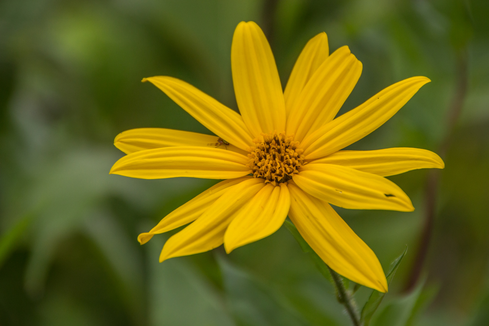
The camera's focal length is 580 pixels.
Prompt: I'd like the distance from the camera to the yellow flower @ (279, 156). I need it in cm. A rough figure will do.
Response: approx. 14 centimeters

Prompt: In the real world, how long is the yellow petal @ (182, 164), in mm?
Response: approx. 31 millimeters

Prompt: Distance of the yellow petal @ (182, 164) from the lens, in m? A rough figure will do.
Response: approx. 0.13 meters

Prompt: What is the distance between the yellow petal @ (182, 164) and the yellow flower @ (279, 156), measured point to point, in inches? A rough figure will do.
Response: approx. 1 inch

